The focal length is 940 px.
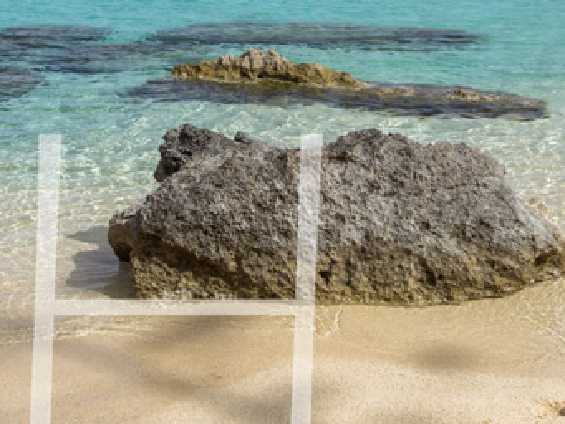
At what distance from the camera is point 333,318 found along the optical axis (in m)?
4.74

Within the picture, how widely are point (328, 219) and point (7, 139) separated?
3804 millimetres

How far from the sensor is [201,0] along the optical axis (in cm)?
1587

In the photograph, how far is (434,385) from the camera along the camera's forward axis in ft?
13.3

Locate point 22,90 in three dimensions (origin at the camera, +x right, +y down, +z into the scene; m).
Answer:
(-2.59, -1.23, 9.42)

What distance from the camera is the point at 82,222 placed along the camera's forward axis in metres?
6.05

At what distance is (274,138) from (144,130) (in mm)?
1111

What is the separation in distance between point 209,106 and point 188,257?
4045mm

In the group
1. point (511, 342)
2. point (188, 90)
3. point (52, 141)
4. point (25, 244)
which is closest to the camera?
point (511, 342)

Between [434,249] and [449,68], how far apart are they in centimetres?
606

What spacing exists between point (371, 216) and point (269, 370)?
3.68 feet

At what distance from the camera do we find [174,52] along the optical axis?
37.5 feet

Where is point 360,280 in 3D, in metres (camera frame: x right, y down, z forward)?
(0.41, 0.35, 4.89)

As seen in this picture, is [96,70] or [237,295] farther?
[96,70]

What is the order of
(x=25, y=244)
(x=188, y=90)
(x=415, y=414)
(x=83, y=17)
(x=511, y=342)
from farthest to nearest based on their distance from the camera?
(x=83, y=17)
(x=188, y=90)
(x=25, y=244)
(x=511, y=342)
(x=415, y=414)

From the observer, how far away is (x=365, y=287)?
4.89 metres

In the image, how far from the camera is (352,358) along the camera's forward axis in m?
4.32

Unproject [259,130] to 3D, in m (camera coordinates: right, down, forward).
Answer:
(-0.20, -0.71, 8.05)

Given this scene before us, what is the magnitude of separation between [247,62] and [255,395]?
6.07 meters

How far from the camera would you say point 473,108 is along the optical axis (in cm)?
862

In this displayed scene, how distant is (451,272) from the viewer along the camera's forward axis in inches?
192

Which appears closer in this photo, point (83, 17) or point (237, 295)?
point (237, 295)
